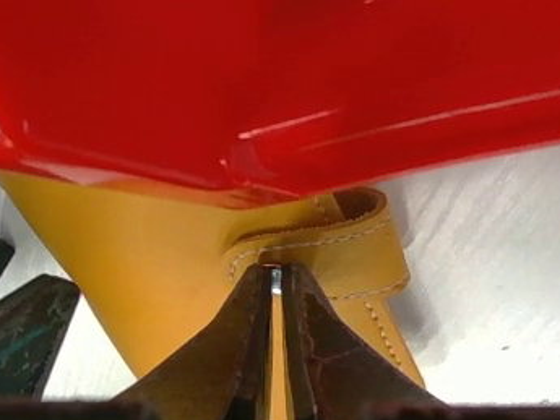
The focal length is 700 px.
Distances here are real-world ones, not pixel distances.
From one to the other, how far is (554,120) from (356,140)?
29mm

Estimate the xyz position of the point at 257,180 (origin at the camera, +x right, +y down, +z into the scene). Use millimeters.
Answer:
(-3, -4, 105)

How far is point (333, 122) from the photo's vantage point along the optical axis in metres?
0.099

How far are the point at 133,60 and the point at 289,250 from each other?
0.230 ft

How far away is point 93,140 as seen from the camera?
79 mm

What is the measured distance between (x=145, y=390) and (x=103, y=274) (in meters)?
0.095

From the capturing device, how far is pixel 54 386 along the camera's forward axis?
0.746 ft

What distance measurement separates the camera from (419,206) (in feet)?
0.508

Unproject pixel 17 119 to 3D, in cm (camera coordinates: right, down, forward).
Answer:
(-2.6, -0.9, 6.9)

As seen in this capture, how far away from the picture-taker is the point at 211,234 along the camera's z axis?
15.6 cm

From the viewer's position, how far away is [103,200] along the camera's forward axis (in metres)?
0.161

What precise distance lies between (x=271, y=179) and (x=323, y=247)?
0.045 metres

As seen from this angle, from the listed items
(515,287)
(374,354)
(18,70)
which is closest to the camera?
(18,70)

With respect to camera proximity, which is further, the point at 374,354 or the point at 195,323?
the point at 195,323

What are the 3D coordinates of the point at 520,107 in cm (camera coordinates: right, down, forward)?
(3.2, -1.4, 9.4)

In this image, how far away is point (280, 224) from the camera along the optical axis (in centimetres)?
15.1

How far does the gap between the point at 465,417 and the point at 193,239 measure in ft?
0.420

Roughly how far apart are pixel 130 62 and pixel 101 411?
60 millimetres

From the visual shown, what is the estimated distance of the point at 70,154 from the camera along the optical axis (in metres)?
0.075

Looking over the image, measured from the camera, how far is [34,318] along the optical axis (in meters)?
0.167

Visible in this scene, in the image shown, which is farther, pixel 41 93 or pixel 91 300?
pixel 91 300

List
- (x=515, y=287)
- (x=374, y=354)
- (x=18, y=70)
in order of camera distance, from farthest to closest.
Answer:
1. (x=515, y=287)
2. (x=374, y=354)
3. (x=18, y=70)

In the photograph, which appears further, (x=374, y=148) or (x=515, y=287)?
(x=515, y=287)
